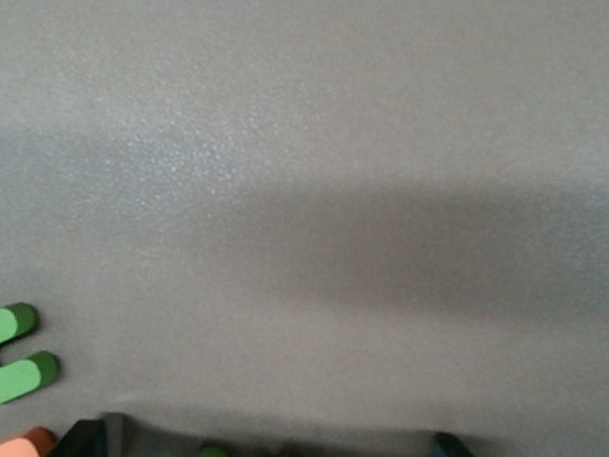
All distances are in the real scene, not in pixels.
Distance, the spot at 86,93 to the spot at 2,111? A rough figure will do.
Approximately 1 in

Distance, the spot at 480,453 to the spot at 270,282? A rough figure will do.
Approximately 3 in

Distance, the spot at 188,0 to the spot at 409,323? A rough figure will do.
Approximately 4 in

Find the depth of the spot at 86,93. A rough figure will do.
Approximately 6 in

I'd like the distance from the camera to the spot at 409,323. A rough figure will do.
Approximately 5 in

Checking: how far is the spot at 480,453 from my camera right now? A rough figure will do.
Approximately 5 in

